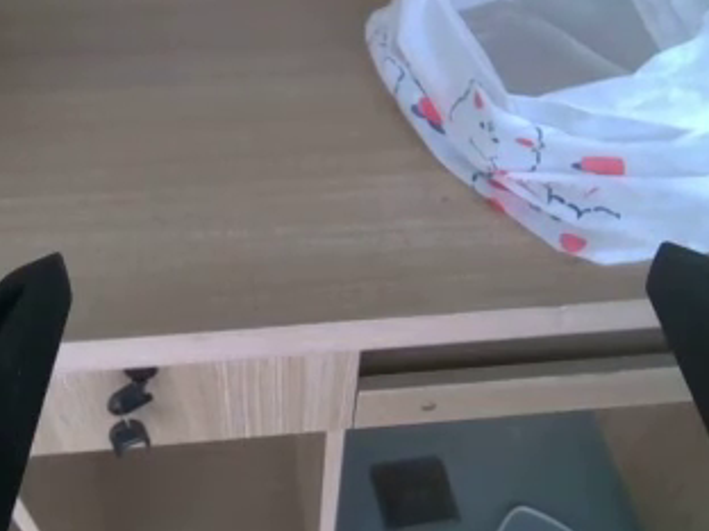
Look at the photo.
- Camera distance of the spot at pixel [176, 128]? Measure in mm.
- Approx. 567 millimetres
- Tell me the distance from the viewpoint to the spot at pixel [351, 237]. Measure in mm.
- Approx. 501 millimetres
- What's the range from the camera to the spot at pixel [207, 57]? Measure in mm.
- Approx. 635 millimetres
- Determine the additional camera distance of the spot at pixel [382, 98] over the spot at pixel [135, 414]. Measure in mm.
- Approx. 119 millimetres
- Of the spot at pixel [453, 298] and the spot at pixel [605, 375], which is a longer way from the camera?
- The spot at pixel [605, 375]
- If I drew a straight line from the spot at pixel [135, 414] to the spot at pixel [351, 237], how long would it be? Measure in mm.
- Approx. 191 millimetres
